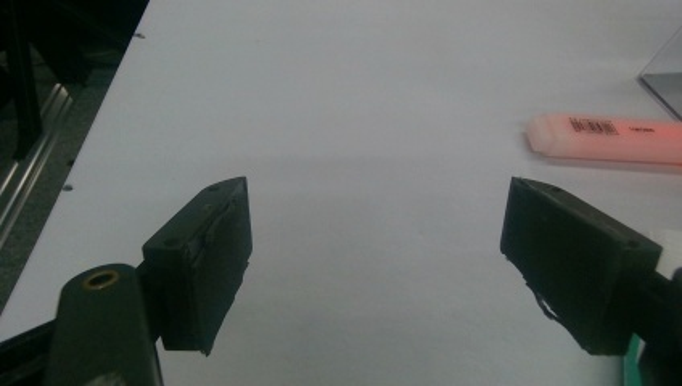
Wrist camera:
Operator: The orange highlighter at <603, 139> or the surface at <615, 74>: which one is nearer the camera?
Robot: Closer: the orange highlighter at <603, 139>
Operator: Pick the nearer of the surface at <639, 23> and the surface at <486, 201>.
Robot: The surface at <486, 201> is in front.
Operator: Let me know the depth of the surface at <23, 211>.
Robot: The surface at <23, 211> sits about 86.1 cm away.
